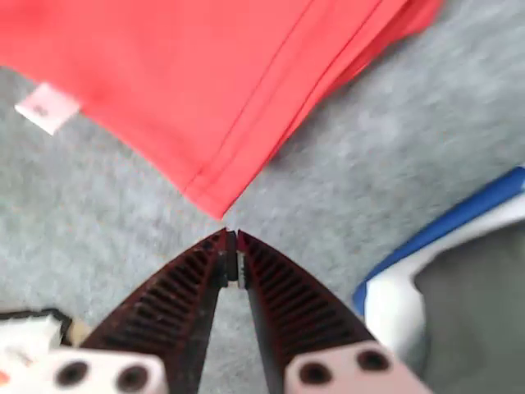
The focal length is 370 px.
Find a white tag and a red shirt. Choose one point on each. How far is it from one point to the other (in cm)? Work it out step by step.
White tag: pixel (48, 107), depth ~ 17.2 cm
Red shirt: pixel (206, 74), depth ~ 15.9 cm
Difference across the image ~ 7.5 cm
Depth difference = 17.2 - 15.9 = 1.3 cm
Distance = sqrt(difference across the image**2 + depth difference**2) = sqrt(7.5**2 + 1.3**2) = 7.6 cm
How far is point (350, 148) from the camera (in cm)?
17.0
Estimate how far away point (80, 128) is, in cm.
17.8
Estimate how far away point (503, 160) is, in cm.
16.5
